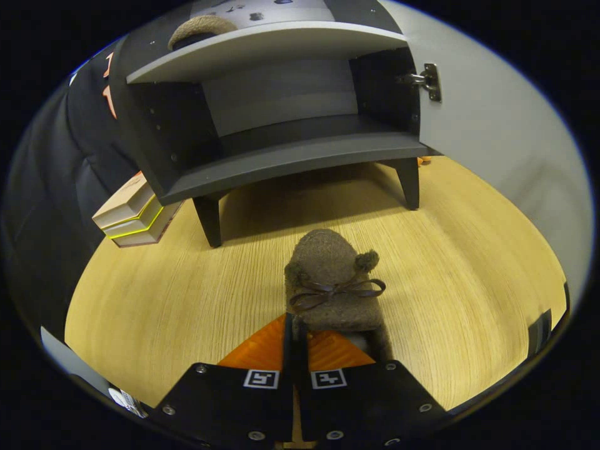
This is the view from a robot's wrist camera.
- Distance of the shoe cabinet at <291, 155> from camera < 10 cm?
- No.
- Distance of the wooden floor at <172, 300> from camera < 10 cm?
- No.
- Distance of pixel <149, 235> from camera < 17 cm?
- No.
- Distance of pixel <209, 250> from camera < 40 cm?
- Yes.
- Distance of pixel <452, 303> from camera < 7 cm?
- No.
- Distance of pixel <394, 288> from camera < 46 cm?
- Yes.
